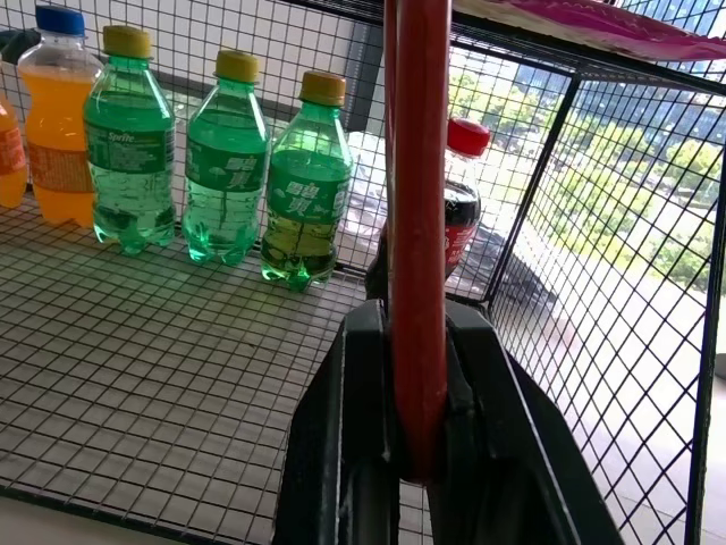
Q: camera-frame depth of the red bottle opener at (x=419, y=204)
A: Somewhere near 6.1cm.
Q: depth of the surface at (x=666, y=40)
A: Somewhere near 13.7cm.
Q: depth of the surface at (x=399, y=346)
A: Somewhere near 6.4cm.
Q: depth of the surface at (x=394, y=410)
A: Somewhere near 6.3cm.
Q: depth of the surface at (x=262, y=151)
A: Somewhere near 33.2cm.
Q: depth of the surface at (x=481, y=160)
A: Somewhere near 30.0cm.
